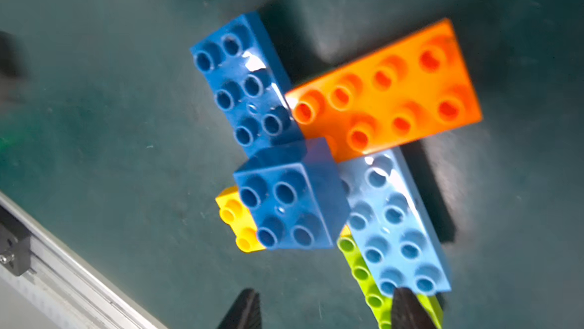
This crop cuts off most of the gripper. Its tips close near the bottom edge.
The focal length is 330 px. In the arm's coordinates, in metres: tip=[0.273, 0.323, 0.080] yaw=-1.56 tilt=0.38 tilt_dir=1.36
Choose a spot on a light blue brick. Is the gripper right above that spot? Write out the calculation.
Light blue brick: at (393, 232)
Spot straight below the gripper: (348, 228)
Error right in the picture ≈ 0.015 m
Error up in the picture ≈ -0.008 m
Picture right, in the arm's axes = (cos(yaw), sin(yaw)) = (cos(-1.56), sin(-1.56)) = (0.011, -1.000)
Picture up, in the arm's axes = (-sin(yaw), cos(yaw)) = (1.000, 0.011)
Move = error right × picture right + error up × picture up = 0.015 × (0.011, -1.000) + (-0.008) × (1.000, 0.011) = (-0.008, -0.015) m
Goal = tip + move = (0.273, 0.323) + (-0.008, -0.015) = (0.265, 0.308) m
Distance to move = √((-0.008)² + (-0.015)²) = 0.017 m
Lined up (within 0.02 m)? 0.017 < 0.02, so yes
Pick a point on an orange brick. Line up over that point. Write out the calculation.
Orange brick: at (400, 95)
Spot straight below the gripper: (348, 228)
Error right in the picture ≈ 0.013 m
Error up in the picture ≈ 0.048 m
Picture right, in the arm's axes = (cos(yaw), sin(yaw)) = (cos(-1.56), sin(-1.56)) = (0.011, -1.000)
Picture up, in the arm's axes = (-sin(yaw), cos(yaw)) = (1.000, 0.011)
Move = error right × picture right + error up × picture up = 0.013 × (0.011, -1.000) + 0.048 × (1.000, 0.011) = (0.048, -0.012) m
Goal = tip + move = (0.273, 0.323) + (0.048, -0.012) = (0.321, 0.311) m
Distance to move = √(0.048² + (-0.012)²) = 0.049 m
Lined up before moving (within 0.02 m)? 0.049 ≥ 0.02, so no
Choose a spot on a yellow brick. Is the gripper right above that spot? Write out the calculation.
Yellow brick: at (235, 215)
Spot straight below the gripper: (348, 228)
Error right in the picture ≈ -0.061 m
Error up in the picture ≈ -0.019 m, after correcting for the viewing angle (in raw pixels, the point is above the landing spot)
Picture right, in the arm's axes = (cos(yaw), sin(yaw)) = (cos(-1.56), sin(-1.56)) = (0.011, -1.000)
Picture up, in the arm's axes = (-sin(yaw), cos(yaw)) = (1.000, 0.011)
Move = error right × picture right + error up × picture up = -0.061 × (0.011, -1.000) + (-0.019) × (1.000, 0.011) = (-0.020, 0.061) m
Goal = tip + move = (0.273, 0.323) + (-0.020, 0.061) = (0.253, 0.384) m
Distance to move = √((-0.020)² + 0.061²) = 0.064 m
Lined up (within 0.02 m)? 0.064 ≥ 0.02, so no
